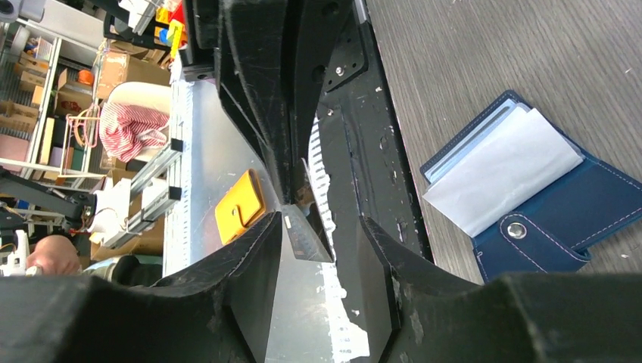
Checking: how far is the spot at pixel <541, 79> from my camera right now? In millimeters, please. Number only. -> 261
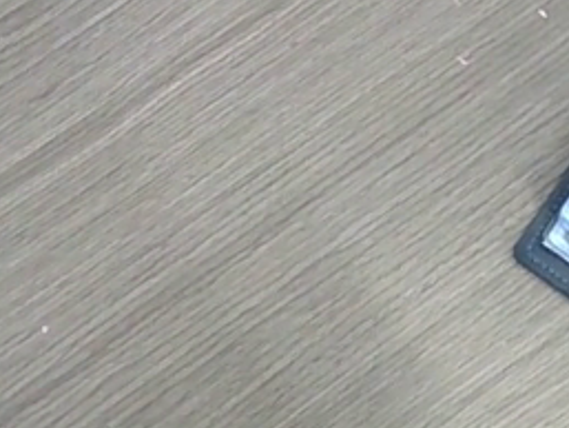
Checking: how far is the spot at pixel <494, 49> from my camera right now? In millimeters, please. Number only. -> 347
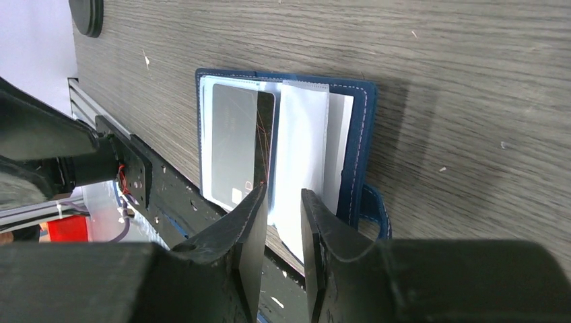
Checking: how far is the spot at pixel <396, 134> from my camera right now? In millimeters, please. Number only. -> 137
